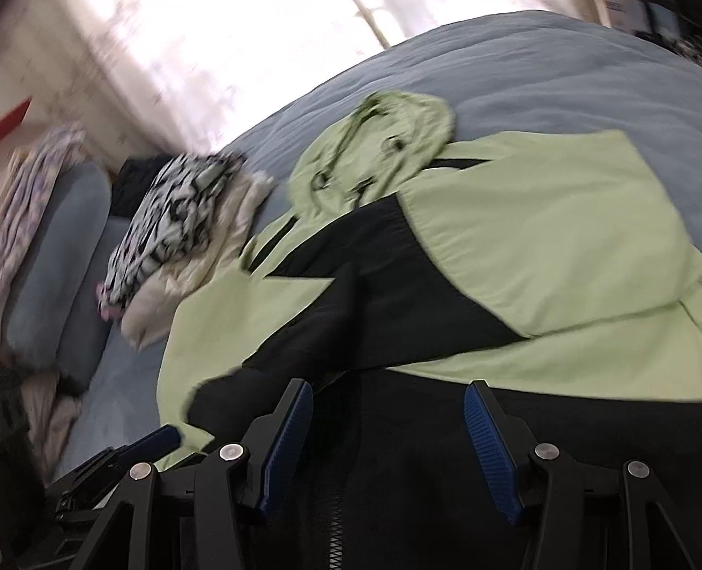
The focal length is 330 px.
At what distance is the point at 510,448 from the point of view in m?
0.073

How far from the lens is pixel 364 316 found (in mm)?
317

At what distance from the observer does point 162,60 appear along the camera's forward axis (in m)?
1.204

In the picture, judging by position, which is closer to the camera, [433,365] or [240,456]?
[240,456]

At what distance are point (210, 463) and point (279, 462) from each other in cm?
1.9

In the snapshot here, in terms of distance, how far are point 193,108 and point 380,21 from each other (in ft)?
3.413

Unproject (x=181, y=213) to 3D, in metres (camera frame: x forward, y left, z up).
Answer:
(0.582, 0.337, 0.144)

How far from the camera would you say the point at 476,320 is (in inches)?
9.86

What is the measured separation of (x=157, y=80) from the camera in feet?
4.217

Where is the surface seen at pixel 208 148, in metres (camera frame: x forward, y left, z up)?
(1.641, 0.821, 0.783)

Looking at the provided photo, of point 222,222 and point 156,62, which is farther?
point 156,62

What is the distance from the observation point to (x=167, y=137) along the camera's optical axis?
1543 millimetres

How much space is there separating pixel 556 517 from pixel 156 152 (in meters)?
2.103

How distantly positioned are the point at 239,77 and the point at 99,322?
1.278 m

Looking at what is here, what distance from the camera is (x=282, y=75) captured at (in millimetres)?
1367

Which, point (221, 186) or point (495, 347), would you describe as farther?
point (221, 186)

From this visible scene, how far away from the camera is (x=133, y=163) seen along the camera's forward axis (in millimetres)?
1392

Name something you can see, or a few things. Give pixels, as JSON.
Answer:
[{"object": "zipper", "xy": [333, 545]}]
